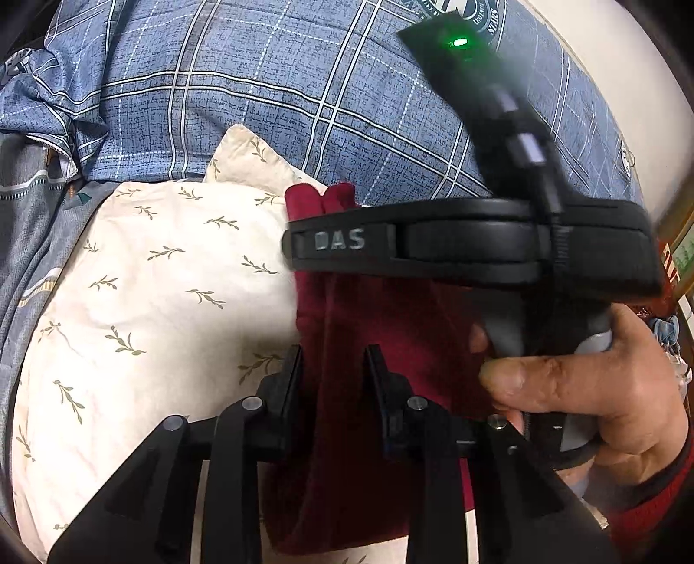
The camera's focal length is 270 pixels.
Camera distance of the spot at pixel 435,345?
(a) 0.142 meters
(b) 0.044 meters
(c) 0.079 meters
a
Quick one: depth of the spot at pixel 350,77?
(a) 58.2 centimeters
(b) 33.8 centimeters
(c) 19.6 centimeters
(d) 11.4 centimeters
c
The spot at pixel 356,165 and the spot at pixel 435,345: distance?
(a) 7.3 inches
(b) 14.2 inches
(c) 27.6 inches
a
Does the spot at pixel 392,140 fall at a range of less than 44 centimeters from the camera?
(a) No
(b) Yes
b
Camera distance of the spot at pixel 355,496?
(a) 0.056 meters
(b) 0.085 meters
b
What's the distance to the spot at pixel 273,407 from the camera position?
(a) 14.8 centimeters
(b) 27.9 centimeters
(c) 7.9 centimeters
c
